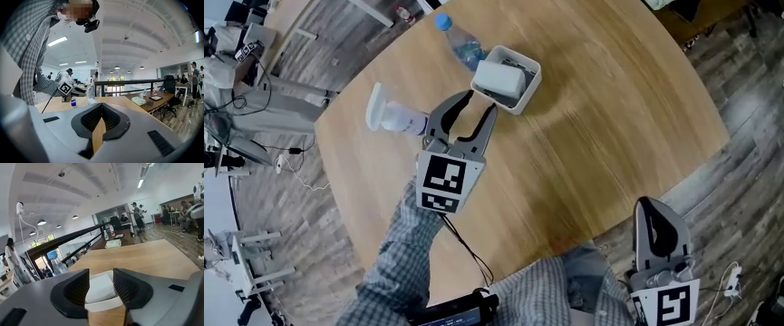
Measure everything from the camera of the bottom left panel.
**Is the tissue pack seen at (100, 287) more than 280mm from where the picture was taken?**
no

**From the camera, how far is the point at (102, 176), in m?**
Approximately 2.447m.

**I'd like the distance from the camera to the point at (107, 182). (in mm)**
Somewhere near 3042mm.

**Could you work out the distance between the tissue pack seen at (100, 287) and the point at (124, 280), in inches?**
About 5.6in.

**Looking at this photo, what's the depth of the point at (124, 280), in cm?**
It's 7.5cm away.

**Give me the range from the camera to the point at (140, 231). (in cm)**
Roughly 303.8cm from the viewpoint.

